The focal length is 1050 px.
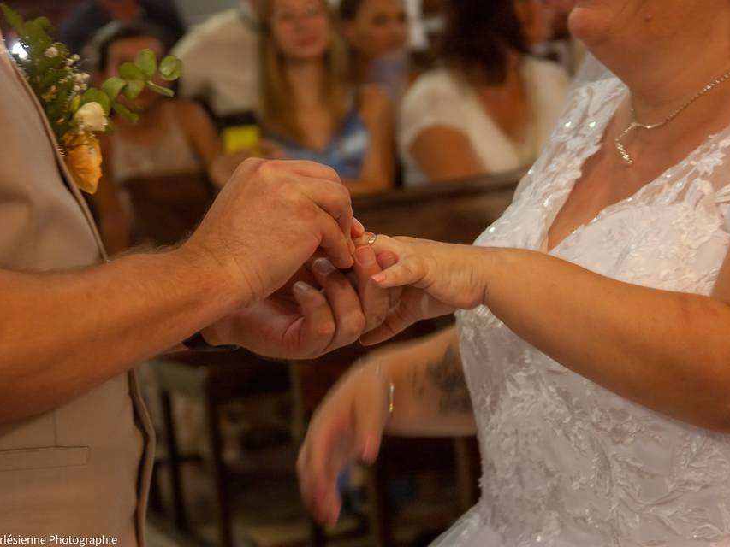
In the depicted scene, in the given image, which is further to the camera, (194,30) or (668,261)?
(194,30)

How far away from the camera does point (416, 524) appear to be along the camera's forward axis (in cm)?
364

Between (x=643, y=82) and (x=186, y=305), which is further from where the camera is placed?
(x=643, y=82)

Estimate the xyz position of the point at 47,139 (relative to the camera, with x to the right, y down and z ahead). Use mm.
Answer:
(-441, -186, 1466)

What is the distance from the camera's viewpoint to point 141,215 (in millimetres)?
4265

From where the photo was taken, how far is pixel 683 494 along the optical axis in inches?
62.9

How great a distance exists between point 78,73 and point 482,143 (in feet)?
8.58

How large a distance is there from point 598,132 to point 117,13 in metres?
3.89

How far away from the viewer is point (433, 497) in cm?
400

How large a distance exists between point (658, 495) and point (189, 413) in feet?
12.1

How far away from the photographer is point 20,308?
1.25 meters

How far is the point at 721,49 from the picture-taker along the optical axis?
5.72 feet

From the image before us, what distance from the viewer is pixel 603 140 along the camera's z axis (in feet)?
6.62

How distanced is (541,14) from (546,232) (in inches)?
148

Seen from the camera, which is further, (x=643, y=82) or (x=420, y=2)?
(x=420, y=2)

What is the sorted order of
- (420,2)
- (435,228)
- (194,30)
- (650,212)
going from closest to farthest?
(650,212) < (435,228) < (194,30) < (420,2)

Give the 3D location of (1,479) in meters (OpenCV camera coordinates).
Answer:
(-0.46, 0.26, 1.35)

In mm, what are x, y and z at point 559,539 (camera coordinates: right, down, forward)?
(323, 443, 1741)

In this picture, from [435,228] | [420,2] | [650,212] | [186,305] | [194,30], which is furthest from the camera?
[420,2]

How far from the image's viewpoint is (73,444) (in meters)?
1.42

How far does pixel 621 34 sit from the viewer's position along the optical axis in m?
1.73

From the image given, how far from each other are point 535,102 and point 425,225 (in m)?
1.15

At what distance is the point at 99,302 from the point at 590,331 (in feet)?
2.19
